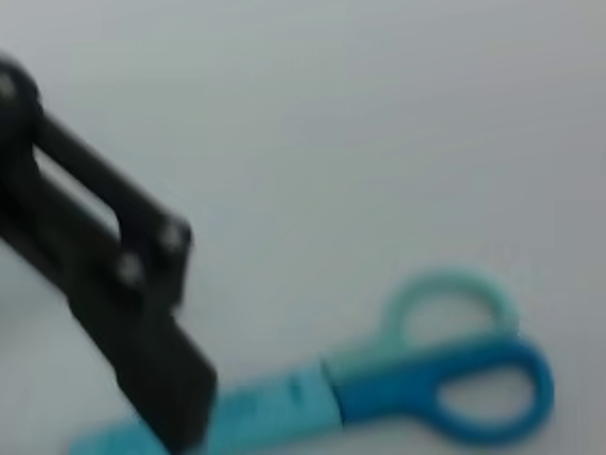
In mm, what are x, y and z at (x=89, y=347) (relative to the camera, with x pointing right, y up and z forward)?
(-57, -32, 344)

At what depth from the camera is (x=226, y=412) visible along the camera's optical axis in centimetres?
31.8

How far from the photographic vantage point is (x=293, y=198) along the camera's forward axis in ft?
1.25

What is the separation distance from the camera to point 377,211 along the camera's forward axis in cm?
37.7

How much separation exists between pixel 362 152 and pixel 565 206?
2.41 inches

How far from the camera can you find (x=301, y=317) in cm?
35.0

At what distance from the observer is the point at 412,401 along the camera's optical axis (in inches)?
12.65

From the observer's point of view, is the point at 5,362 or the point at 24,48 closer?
the point at 5,362

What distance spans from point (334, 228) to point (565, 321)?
0.227 ft

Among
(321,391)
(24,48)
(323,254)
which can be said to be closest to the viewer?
(321,391)

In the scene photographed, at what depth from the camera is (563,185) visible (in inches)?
15.07

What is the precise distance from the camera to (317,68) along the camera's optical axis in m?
0.42

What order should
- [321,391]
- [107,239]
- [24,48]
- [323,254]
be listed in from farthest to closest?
[24,48] > [323,254] > [321,391] > [107,239]

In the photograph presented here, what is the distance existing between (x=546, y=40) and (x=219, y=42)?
0.10 metres

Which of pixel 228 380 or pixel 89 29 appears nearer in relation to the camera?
pixel 228 380

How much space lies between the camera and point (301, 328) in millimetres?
347

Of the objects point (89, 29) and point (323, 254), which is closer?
point (323, 254)

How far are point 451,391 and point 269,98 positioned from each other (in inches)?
4.93

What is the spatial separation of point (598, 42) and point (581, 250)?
91 mm

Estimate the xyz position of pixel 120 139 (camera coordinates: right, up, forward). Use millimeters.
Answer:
(-56, 27, 400)

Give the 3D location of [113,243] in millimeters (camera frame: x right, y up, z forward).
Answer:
(-33, -3, 226)

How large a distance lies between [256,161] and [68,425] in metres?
0.11

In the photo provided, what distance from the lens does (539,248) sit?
365 mm
